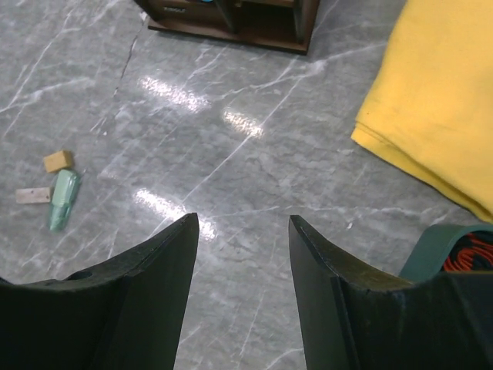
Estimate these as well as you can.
What's the spacing between the jaw tips and the wooden organiser located at (267, 23)? No need to be exact.
Answer:
around 275 mm
